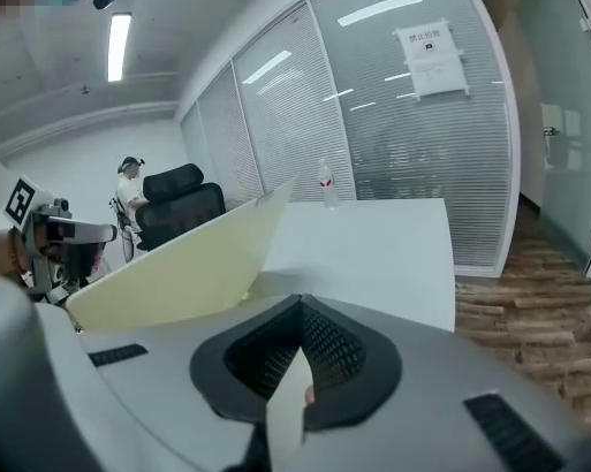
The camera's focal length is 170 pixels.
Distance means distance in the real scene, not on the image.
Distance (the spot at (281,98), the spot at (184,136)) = 2.6 metres
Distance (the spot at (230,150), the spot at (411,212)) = 2.1 metres
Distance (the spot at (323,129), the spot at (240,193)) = 1.5 metres
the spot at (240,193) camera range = 2.2 metres
